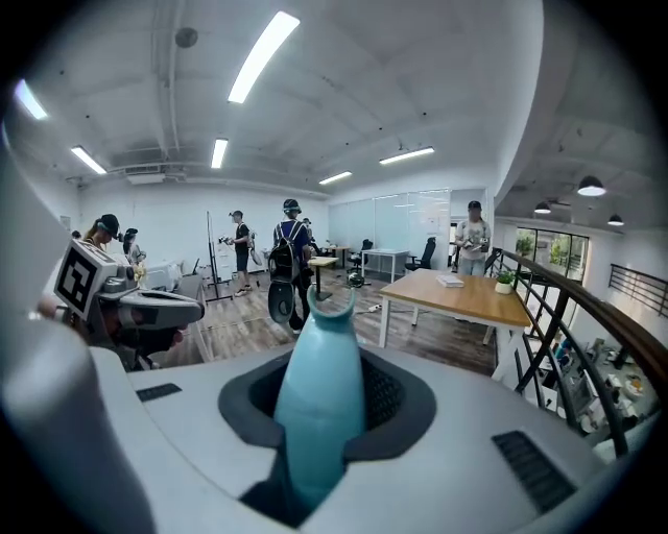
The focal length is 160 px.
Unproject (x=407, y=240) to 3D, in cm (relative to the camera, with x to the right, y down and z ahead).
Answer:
(215.9, -70.8, 416.2)

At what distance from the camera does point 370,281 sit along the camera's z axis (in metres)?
3.98

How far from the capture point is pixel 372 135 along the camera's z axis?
327.5 cm

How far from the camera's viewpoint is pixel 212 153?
304.7 cm

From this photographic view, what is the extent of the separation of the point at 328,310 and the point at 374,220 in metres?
3.54

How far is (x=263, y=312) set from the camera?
238.1 cm

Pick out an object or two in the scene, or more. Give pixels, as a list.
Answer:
- teal handle (317, 402)

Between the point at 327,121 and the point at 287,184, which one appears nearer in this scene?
the point at 327,121

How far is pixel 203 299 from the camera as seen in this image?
176.9cm

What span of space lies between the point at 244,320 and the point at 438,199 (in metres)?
4.96

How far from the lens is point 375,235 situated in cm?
489.9

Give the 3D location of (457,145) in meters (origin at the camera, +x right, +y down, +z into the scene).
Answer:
(3.054, -2.902, 2.622)

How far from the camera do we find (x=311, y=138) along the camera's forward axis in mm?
3427

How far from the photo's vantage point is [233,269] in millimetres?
4193

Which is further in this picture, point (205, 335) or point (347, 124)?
point (347, 124)

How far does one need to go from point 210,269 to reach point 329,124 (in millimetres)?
4686

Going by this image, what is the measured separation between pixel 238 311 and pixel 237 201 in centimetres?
344.9

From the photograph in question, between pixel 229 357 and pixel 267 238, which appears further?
pixel 267 238
